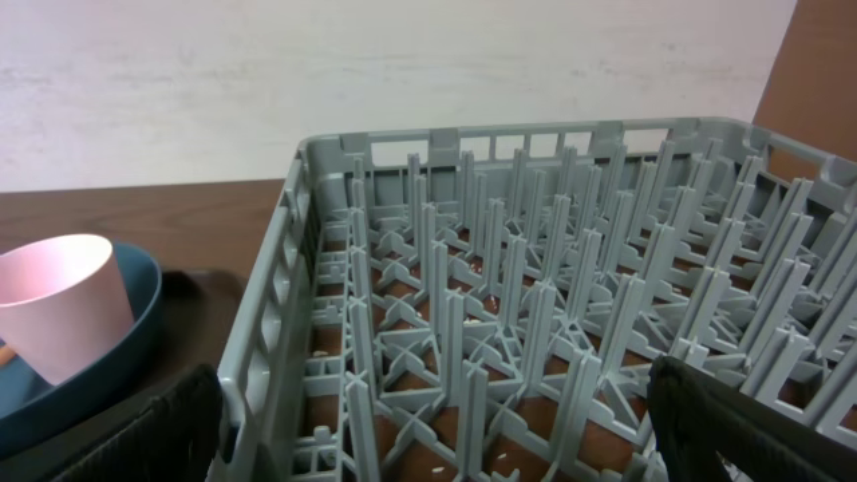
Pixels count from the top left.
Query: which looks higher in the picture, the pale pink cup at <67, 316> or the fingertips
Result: The pale pink cup at <67, 316> is higher in the picture.
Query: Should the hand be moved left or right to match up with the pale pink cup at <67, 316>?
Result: Going by the photo, left.
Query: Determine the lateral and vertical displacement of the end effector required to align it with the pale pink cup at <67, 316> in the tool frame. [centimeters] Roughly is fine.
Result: You'd move 21cm left and 8cm down.
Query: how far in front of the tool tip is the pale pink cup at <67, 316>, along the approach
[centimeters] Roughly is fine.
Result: That'd be 14cm.
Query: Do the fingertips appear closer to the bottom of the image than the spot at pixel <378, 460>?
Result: No.
